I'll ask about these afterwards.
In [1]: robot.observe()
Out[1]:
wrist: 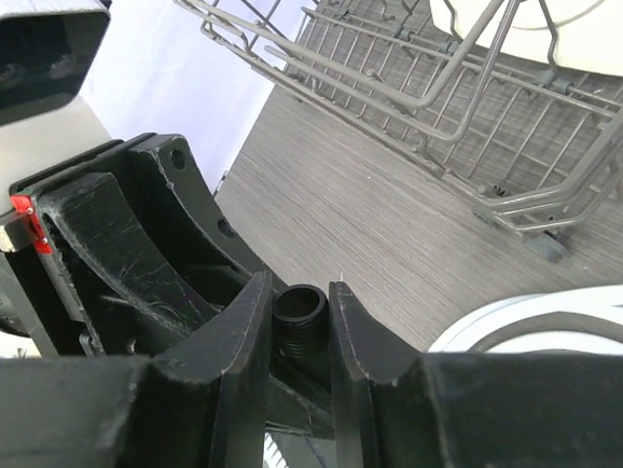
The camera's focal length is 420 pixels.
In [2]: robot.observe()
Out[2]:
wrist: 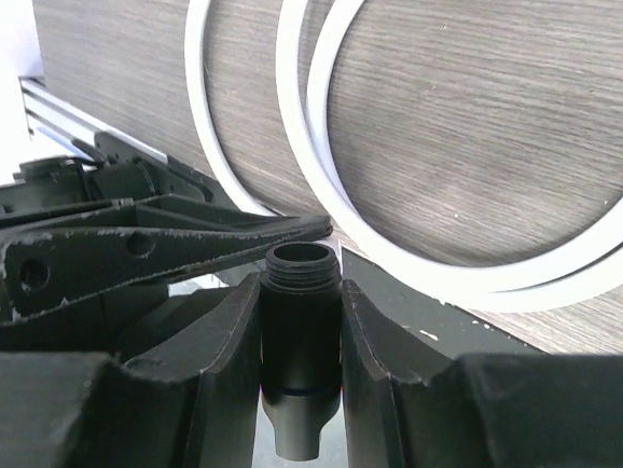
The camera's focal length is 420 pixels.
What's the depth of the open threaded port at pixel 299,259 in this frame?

I'd estimate 13.1cm.

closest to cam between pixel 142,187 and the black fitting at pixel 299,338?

Closer: the black fitting at pixel 299,338

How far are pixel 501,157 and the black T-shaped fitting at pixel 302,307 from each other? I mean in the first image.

Estimated: 31.7cm.

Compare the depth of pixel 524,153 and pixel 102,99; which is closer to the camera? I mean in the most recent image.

Pixel 524,153 is nearer.

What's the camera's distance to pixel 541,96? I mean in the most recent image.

Roughly 20.8cm.

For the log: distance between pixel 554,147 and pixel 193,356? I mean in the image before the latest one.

Around 37.3cm, point to point.

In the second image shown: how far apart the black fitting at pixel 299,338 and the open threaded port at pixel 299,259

2.4cm or so.

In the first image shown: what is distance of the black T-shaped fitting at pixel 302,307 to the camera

Somewhere near 14.2cm.

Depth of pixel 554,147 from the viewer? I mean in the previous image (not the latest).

35.7cm, roughly.

